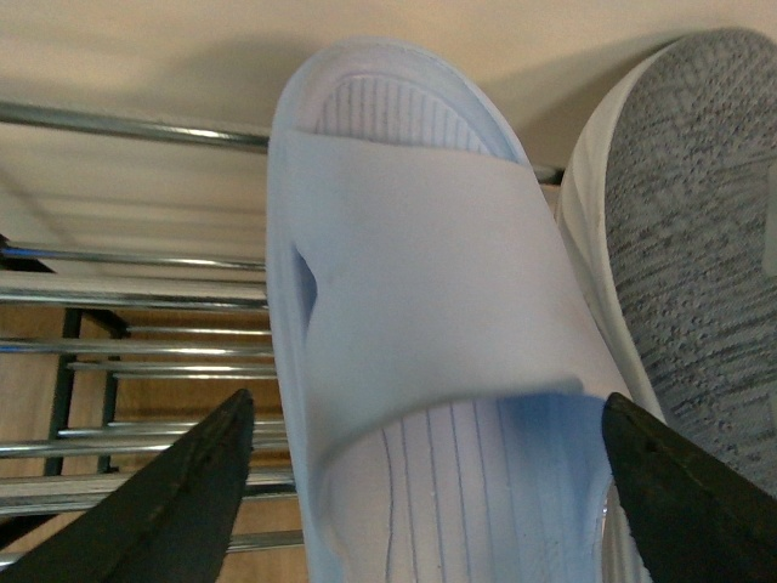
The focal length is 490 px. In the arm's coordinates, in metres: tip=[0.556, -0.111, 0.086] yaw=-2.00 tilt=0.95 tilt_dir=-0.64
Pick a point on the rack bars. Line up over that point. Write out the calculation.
Rack bars: pixel (132, 128)
Going straight down, the gripper lands at: (418, 409)
Gap right in the image ≈ -0.082 m
Gap up in the image ≈ 0.092 m
Image right, in the arm's axes = (cos(yaw), sin(yaw)) = (cos(-2.00), sin(-2.00)) = (-0.416, -0.909)
Image up, in the arm's axes = (-sin(yaw), cos(yaw)) = (0.909, -0.416)
Move = gap right × image right + gap up × image up = -0.082 × (-0.416, -0.909) + 0.092 × (0.909, -0.416) = (0.118, 0.036) m
New position = tip + move = (0.556, -0.111) + (0.118, 0.036) = (0.674, -0.075) m
Distance to move = √(0.118² + 0.036²) = 0.123 m
Lined up before the move (within 0.02 m)? 0.123 ≥ 0.02, so no
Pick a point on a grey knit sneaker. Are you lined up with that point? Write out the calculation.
Grey knit sneaker: pixel (693, 242)
Going straight down, the gripper lands at: (418, 409)
Gap right in the image ≈ 0.096 m
Gap up in the image ≈ 0.059 m
Image right, in the arm's axes = (cos(yaw), sin(yaw)) = (cos(-2.00), sin(-2.00)) = (-0.416, -0.909)
Image up, in the arm's axes = (-sin(yaw), cos(yaw)) = (0.909, -0.416)
Move = gap right × image right + gap up × image up = 0.096 × (-0.416, -0.909) + 0.059 × (0.909, -0.416) = (0.014, -0.112) m
New position = tip + move = (0.556, -0.111) + (0.014, -0.112) = (0.570, -0.223) m
Distance to move = √(0.014² + (-0.112)²) = 0.113 m
Lined up (within 0.02 m)? 0.113 ≥ 0.02, so no
